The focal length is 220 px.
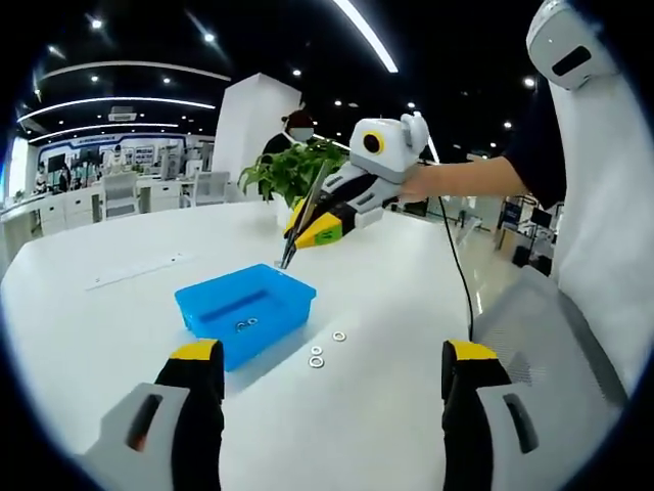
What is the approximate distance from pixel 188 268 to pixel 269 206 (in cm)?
87.4

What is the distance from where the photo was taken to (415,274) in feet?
1.793

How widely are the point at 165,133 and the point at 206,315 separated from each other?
6.671 m

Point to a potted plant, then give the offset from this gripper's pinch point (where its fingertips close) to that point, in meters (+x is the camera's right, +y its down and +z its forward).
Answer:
(291, 170), offset (-0.129, -0.299, 0.533)

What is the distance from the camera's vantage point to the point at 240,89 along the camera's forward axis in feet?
8.954

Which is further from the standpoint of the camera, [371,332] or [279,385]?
[371,332]

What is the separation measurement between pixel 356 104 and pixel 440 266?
4457 millimetres

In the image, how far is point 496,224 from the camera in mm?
4646

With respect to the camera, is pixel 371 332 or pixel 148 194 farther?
pixel 148 194

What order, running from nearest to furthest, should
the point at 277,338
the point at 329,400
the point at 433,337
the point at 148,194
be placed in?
the point at 329,400 < the point at 277,338 < the point at 433,337 < the point at 148,194

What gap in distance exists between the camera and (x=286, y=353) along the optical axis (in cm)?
24.1

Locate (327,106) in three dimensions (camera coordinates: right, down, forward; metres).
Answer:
(-0.082, -3.108, 4.107)

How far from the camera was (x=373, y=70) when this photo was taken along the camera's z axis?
2560mm

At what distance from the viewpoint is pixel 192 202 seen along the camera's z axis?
7.100 feet

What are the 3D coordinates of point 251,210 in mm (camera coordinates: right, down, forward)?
(-404, -182, 1036)

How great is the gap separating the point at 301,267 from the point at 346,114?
504.8cm

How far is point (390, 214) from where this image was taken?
1688mm

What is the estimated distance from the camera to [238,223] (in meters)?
0.766
